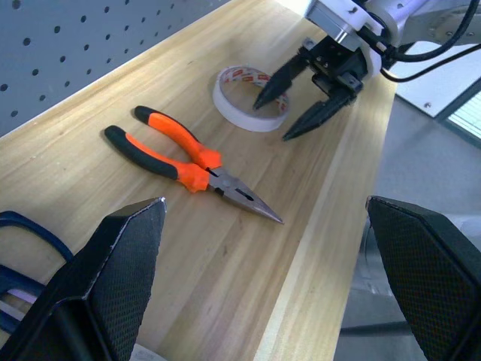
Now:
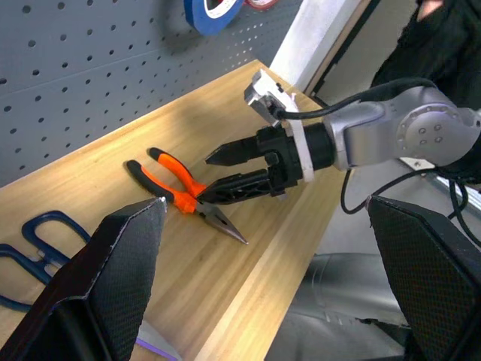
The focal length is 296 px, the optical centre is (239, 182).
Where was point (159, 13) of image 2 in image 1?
out of view
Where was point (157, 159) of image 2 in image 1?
[147, 121]
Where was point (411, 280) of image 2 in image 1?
on the gripper
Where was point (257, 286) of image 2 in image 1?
[304, 278]
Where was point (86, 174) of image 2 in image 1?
[49, 153]
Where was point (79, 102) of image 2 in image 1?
[12, 43]
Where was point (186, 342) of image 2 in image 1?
out of view
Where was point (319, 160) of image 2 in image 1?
moved
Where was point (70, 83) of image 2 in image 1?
out of view
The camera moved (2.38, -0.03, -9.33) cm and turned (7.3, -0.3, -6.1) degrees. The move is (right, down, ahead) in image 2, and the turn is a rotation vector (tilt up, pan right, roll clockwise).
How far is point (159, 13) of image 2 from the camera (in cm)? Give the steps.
Match in image 1: out of view, so can't triangulate
Depth: about 30.3 cm
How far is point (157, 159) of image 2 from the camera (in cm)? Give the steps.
Match in image 1: (147, 121)
Lens distortion: small
With the camera's turn undone = (147, 121) rotated by (-7.3, 0.3, 6.1) degrees = (155, 150)
Shift in y = 150 - 159 = -9 px, too small to triangulate
Depth: about 36.4 cm
